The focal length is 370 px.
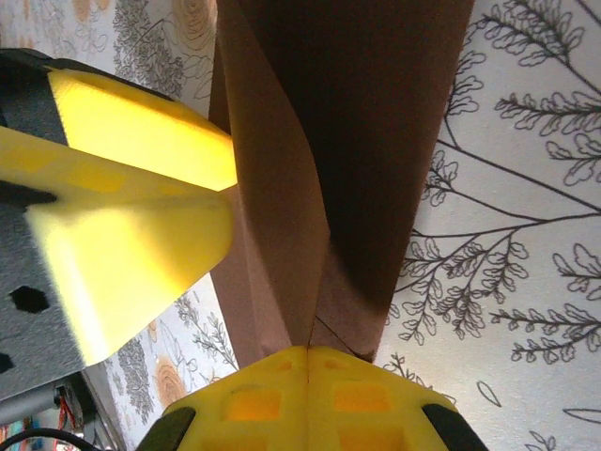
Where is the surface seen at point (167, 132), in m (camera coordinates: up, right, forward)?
(0.030, -0.044, 0.119)

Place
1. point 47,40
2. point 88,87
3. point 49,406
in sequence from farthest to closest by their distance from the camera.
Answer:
point 49,406 → point 47,40 → point 88,87

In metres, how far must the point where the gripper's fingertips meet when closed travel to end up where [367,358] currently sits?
0.017

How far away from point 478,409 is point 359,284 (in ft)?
0.123

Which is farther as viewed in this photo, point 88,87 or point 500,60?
point 88,87

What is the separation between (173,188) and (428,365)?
0.231 feet

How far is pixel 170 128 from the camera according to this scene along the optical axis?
0.119 metres

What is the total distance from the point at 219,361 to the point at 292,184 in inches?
3.73

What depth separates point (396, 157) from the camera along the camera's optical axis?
82mm

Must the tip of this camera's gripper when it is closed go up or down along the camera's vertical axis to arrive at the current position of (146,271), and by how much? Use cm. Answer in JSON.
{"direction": "up", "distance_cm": 2.7}

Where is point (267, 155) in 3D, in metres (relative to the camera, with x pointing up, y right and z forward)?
(0.020, -0.010, 0.107)

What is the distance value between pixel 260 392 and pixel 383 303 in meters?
0.038

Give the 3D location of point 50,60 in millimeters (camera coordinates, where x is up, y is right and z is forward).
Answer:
(53, -82, 118)

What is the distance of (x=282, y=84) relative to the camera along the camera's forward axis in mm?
103

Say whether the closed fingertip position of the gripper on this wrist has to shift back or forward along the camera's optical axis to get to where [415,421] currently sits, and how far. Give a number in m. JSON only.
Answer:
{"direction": "back", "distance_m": 0.035}

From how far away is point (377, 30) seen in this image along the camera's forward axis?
3.19 inches

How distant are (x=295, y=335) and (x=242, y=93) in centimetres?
7.4

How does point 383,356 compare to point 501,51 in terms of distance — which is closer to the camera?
point 501,51

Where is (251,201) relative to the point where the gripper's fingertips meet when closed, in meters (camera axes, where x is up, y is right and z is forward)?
(0.043, -0.017, 0.020)

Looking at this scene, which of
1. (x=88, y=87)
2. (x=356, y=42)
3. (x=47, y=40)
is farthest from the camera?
(x=47, y=40)

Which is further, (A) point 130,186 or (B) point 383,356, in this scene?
(B) point 383,356

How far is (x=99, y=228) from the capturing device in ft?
0.204

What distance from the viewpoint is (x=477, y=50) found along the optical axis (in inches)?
2.75

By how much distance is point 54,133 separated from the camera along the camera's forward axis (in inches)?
4.59

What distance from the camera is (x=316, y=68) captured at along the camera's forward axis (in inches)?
3.70

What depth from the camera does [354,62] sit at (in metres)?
0.086

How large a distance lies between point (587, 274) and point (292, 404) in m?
0.055
